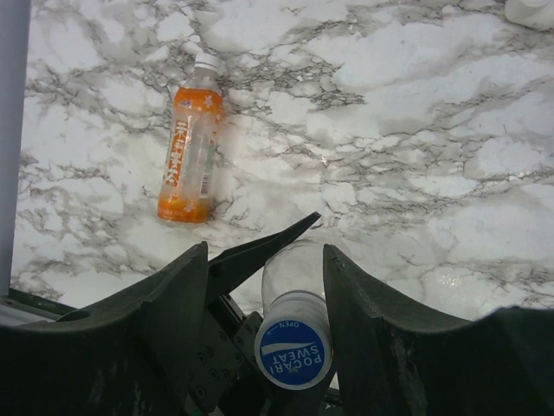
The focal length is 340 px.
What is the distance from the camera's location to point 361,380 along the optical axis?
0.077 metres

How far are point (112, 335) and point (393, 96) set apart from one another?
0.424 m

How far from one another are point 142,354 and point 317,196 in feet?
1.262

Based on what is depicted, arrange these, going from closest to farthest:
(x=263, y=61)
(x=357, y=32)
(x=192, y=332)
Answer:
1. (x=192, y=332)
2. (x=357, y=32)
3. (x=263, y=61)

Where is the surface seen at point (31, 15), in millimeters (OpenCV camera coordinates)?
(-403, -317, 546)

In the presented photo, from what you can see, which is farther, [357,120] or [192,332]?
[357,120]

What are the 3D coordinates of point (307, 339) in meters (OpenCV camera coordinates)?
(0.010, 0.047, 0.123)

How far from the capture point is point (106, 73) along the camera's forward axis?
1.695 feet

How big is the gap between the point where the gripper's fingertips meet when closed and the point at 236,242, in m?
0.337

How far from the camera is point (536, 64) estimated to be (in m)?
0.375

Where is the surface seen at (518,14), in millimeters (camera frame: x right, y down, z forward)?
(253, -207, 355)

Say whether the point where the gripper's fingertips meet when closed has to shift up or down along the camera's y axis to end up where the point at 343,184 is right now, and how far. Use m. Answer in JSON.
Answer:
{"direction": "up", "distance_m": 0.053}

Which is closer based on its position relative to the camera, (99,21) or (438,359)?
(438,359)

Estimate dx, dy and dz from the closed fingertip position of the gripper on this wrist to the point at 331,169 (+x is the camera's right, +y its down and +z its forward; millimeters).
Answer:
(72, -73, 291)

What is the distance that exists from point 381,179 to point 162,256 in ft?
1.100

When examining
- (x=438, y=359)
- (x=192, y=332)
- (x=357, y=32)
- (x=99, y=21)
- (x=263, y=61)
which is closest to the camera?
(x=438, y=359)

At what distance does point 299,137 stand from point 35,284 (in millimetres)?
520

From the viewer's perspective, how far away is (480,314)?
40.6cm

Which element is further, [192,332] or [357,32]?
[357,32]

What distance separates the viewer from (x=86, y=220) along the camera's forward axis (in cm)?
54.5

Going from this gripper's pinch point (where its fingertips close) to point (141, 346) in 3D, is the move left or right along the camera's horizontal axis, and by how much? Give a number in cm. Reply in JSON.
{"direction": "left", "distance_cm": 2.4}

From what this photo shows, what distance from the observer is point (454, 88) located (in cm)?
39.7

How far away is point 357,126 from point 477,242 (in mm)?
200

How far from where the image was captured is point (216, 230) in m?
0.487

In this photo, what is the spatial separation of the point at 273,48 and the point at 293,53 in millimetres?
29

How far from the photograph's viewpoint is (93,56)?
1.709 ft

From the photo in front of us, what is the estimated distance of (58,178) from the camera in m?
0.553
